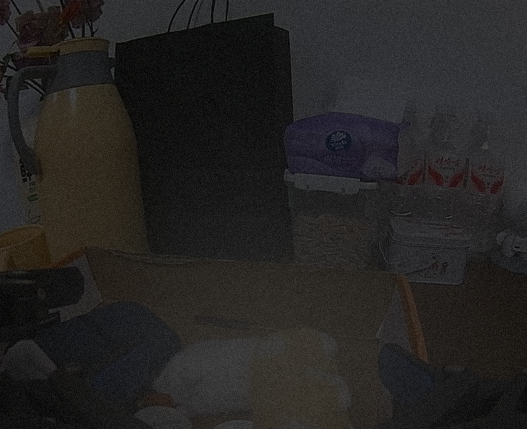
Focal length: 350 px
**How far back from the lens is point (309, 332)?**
approximately 22.3cm

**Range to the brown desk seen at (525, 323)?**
approximately 30.6cm

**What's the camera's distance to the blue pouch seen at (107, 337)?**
approximately 22.1cm

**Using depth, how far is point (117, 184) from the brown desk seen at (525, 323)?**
approximately 50.2cm

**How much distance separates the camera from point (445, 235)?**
approximately 39.5cm

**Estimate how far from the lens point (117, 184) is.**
approximately 39.4cm

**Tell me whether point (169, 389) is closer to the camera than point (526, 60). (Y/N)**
Y

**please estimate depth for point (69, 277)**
approximately 14.8cm

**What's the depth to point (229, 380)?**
approximately 20.5cm

